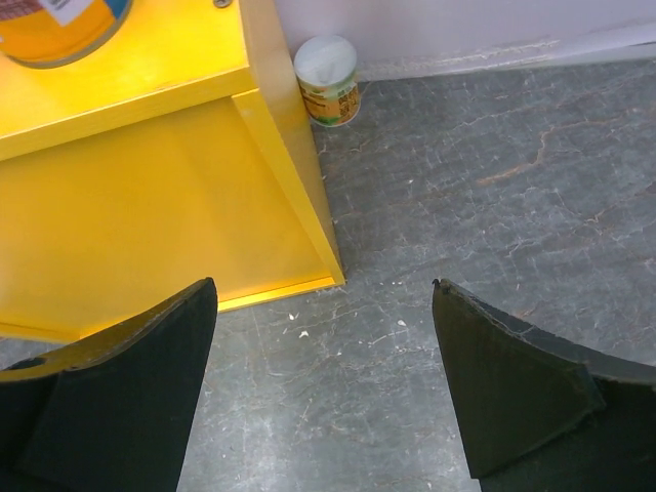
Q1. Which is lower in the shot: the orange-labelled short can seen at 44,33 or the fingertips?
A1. The fingertips.

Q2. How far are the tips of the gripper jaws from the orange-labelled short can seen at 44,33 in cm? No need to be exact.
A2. Around 14cm.

